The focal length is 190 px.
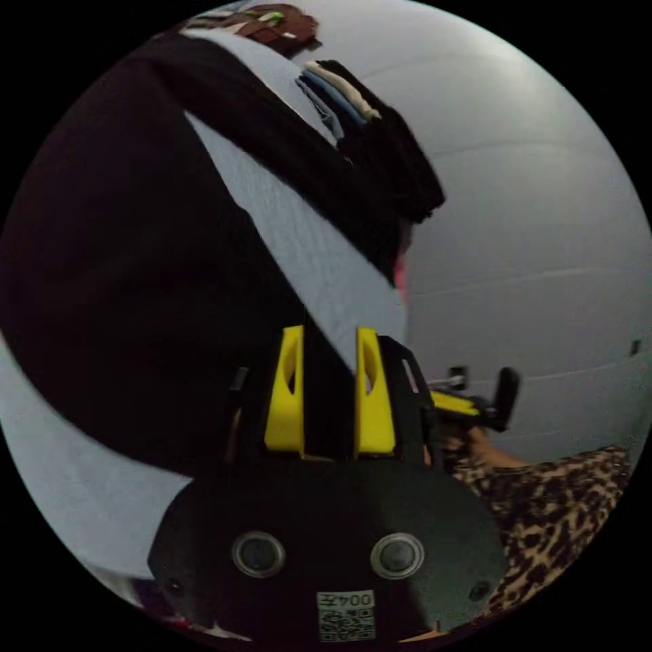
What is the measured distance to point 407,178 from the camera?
15.46 inches

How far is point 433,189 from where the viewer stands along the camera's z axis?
433mm
